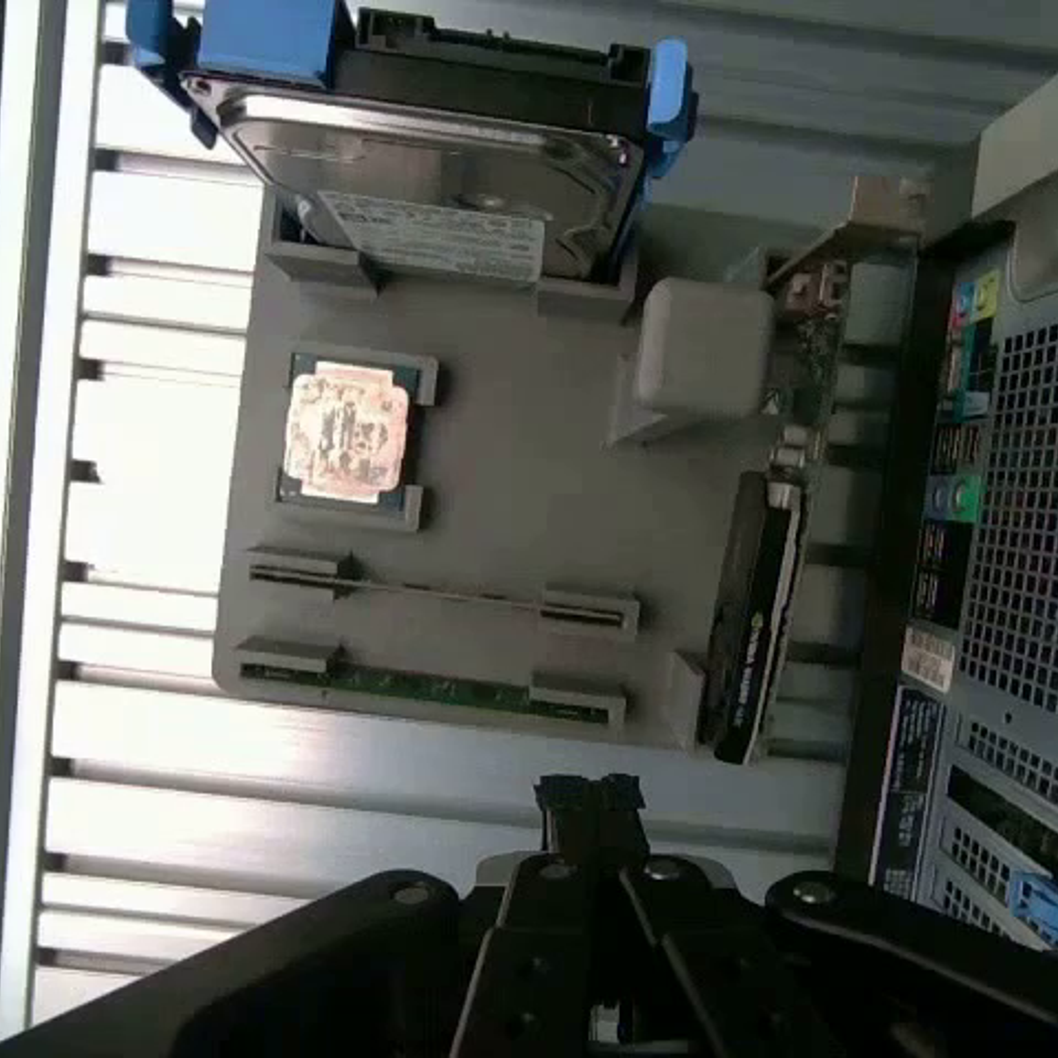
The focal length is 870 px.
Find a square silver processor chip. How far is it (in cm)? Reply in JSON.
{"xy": [349, 413], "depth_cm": 31.6}
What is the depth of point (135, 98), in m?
0.332
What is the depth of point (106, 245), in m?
0.335
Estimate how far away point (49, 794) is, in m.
0.352
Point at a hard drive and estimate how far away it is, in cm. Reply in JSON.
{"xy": [426, 148], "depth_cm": 19.0}
